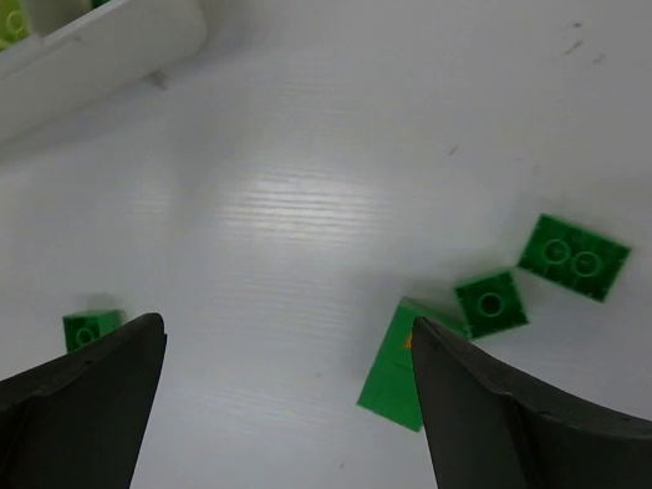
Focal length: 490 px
Give me the width of the two-stud green brick at (574, 255), please. (Unit: metres)
Around 0.031 m, I'd say.
Looking at this photo, what's the depth of the flat green plate? (Unit: metres)
0.272 m, roughly.
Longest visible extent of the two-stud green brick at (574, 255)? (Unit: metres)
Approximately 0.046 m.
how far away is the small green brick at (492, 302) from the camera in this shot
(Unit: metres)
Maybe 0.266 m.
